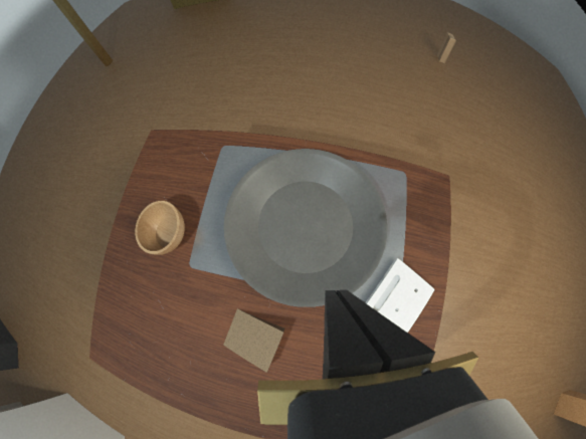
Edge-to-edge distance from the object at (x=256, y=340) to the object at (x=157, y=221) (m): 0.16
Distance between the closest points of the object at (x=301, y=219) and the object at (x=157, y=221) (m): 0.08
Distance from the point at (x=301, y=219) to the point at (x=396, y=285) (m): 0.20
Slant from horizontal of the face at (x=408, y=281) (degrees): 0
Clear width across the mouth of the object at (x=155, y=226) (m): 0.09
